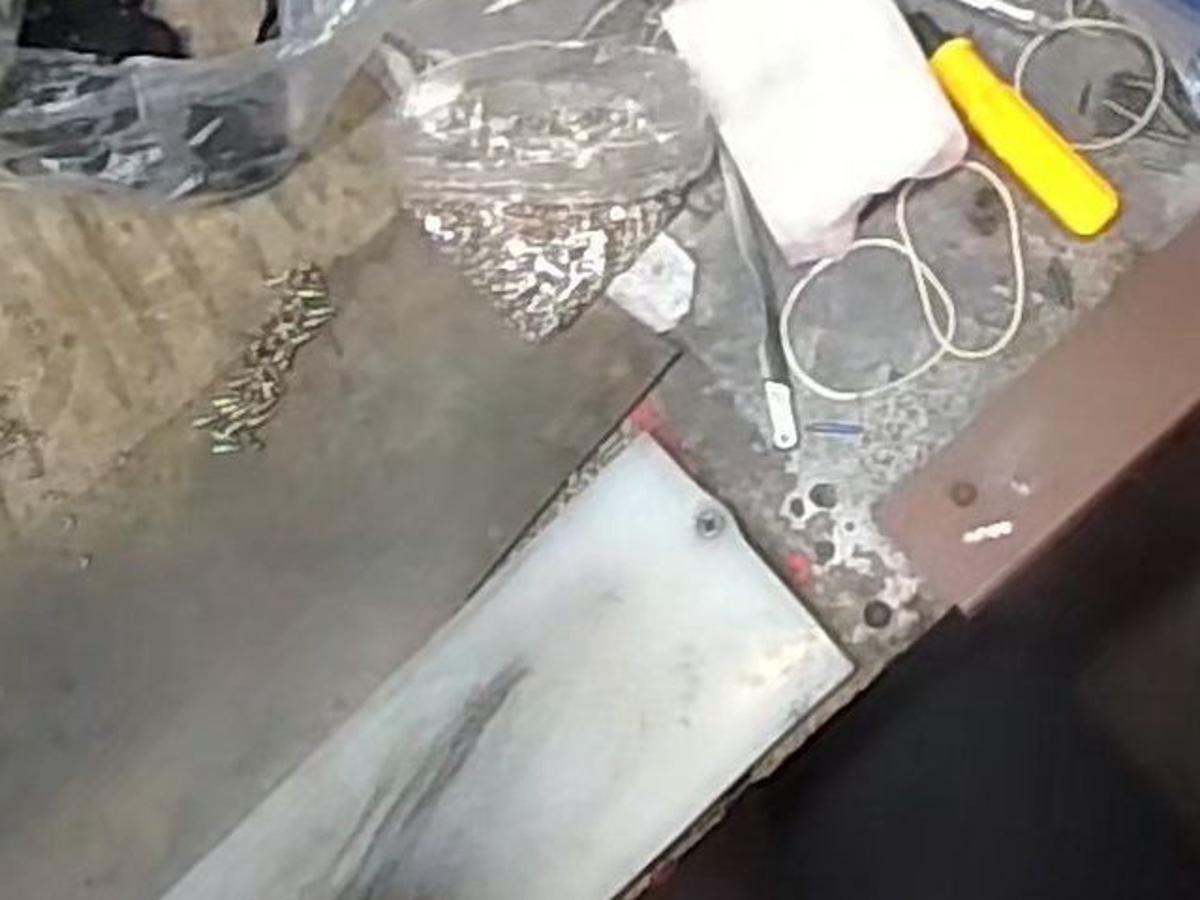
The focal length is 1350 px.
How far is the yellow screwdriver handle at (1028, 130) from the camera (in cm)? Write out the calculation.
Edges: (934, 52), (1108, 227)
Actual span ~ 7.2 cm
Apparent span = sqrt((1108 - 934)**2 + (227 - 52)**2) = 247 px
Depth = focal length * actual span / apparent span = 1350 * 7.2 / 247 = 39.4 cm
